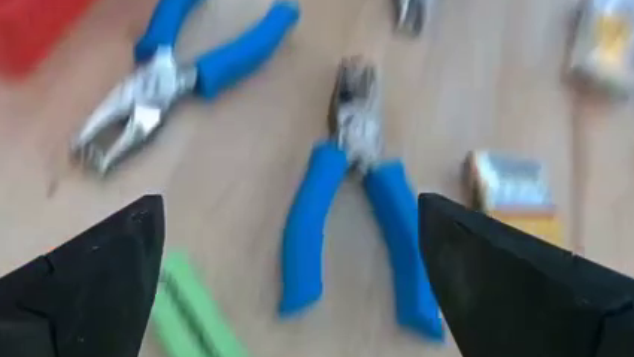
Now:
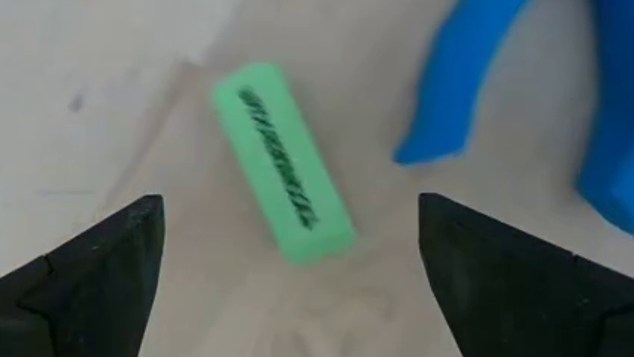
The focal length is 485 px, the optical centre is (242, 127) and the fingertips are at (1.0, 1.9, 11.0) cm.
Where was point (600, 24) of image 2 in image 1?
[377, 211]
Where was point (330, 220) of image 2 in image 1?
out of view
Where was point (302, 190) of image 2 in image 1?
[214, 349]
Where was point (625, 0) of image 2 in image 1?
[384, 193]
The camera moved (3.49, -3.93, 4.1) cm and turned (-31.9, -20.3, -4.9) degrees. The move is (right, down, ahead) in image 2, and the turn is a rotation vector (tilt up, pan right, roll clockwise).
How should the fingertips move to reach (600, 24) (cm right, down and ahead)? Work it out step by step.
In image 1: (377, 211)
Lens distortion: small
Without the rotation = (377, 211) rotated by (31.9, 20.3, 4.9) degrees = (616, -60)
Parallax in y = -60 - 24 = -84 px
Pixels from centre = -60 - 127 = -187 px
Depth = (focal length · move down - pixels from centre · move ahead) / parallax = (485 · (-3.93) - (-187) · 4.1) / (-84) = (-1906.05 - (-766.7)) / (-84) = -1139.35 / (-84) = 13.6 cm
Right of the camera ≈ 10.2 cm
Down from the camera ≈ -2.9 cm
Offset = (right, down, depth) - fingertips = (10.2, -2.9, 13.6) - (1.0, 1.9, 11.0) = (9.2, -4.8, 2.6) cm
Is that point where the fingertips would close? no
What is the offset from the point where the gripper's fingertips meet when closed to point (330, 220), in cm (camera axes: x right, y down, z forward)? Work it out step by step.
In image 1: out of view, so can't triangulate
Depth by eye ≈ 13.9 cm
Right of the camera = (x - centre x) · depth / focal length = (330 - 242) · 13.9 / 485 = 2.5 cm
Down from the camera = (y - centre y) · depth / focal length = (220 - 127) · 13.9 / 485 = 2.7 cm
Offset = (right, down, depth) - fingertips = (2.5, 2.7, 13.9) - (1.0, 1.9, 11.0) = (1.5, 0.8, 2.9) cm
Is that point where the fingertips would close? no
